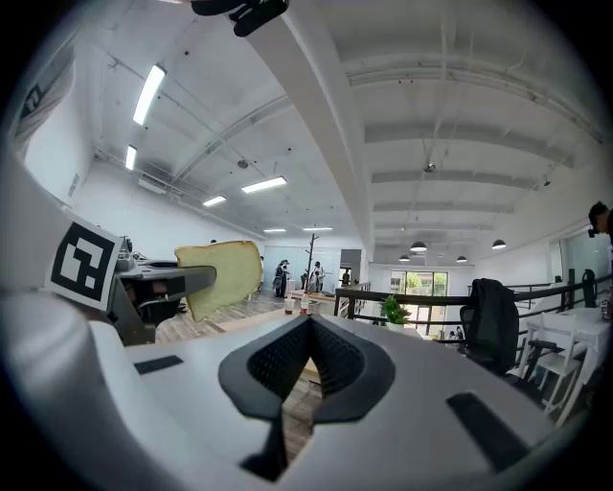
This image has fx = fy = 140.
What's nearer the camera in this picture, the bread at (x=221, y=277) or the point at (x=278, y=198)? Answer in a sentence.
=> Weighing the bread at (x=221, y=277) against the point at (x=278, y=198) for camera distance, the nearer is the bread at (x=221, y=277).
Which is the far one, the point at (x=359, y=212) or the point at (x=343, y=151)? Answer in a sentence.
=> Between the point at (x=359, y=212) and the point at (x=343, y=151), the more distant from the lens is the point at (x=359, y=212).
What depth does the camera see the point at (x=416, y=174) at, in m? Answer in a sentence.
=> Measured from the camera, the point at (x=416, y=174) is 3.07 m away.
Tell me the distance from the viewpoint to the point at (x=411, y=208). [m] Answer in a sentence.
=> The estimated depth of the point at (x=411, y=208) from the camera is 4.23 m.
For this image, determine the depth of the point at (x=328, y=176). [m] Answer in a sentence.
=> The point at (x=328, y=176) sits 3.80 m from the camera.
Q: distance between the point at (x=359, y=212) and the bread at (x=221, y=277), in m? Answer in a sentence.
=> From the point at (x=359, y=212) to the bread at (x=221, y=277) it is 2.35 m.
